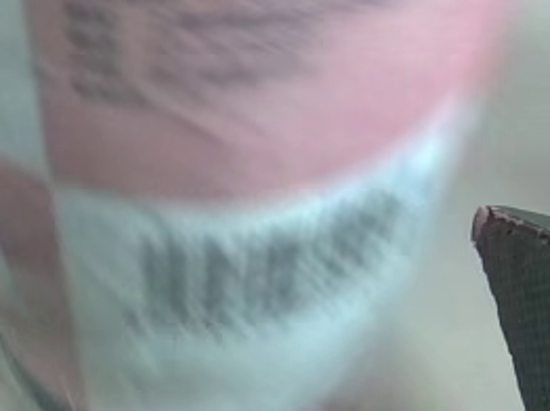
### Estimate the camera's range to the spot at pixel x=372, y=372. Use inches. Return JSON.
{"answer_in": 4.2}

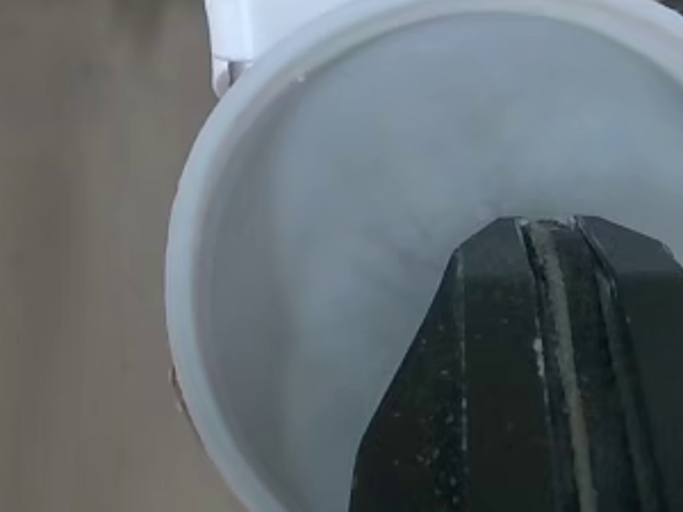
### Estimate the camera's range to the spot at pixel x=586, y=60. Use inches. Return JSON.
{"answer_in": 3.6}

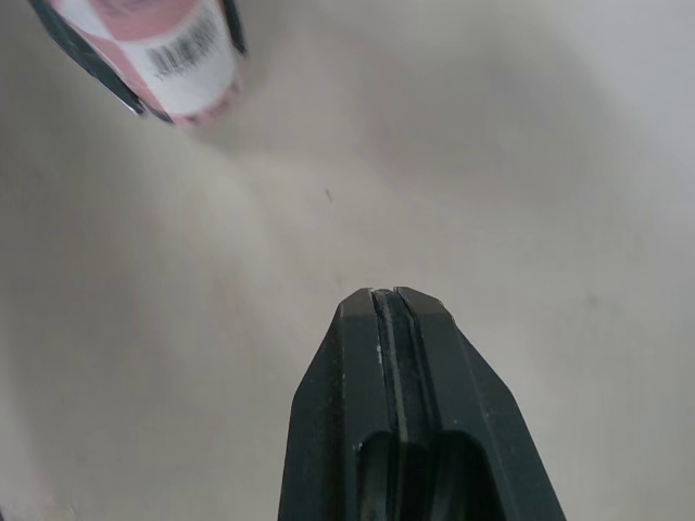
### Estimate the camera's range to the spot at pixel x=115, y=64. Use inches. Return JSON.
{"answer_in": 5.7}

